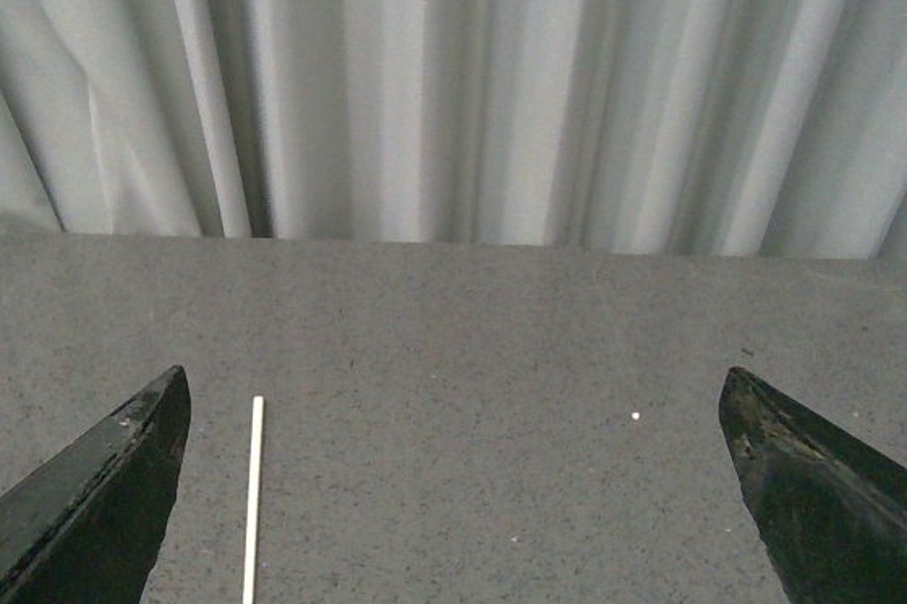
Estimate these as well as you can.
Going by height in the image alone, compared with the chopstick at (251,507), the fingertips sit higher.
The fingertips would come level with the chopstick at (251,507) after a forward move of 18.9 cm.
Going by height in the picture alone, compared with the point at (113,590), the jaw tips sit higher.
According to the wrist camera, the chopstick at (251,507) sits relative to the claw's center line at 27.9 cm down.
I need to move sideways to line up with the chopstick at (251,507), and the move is 9.5 cm to the left.
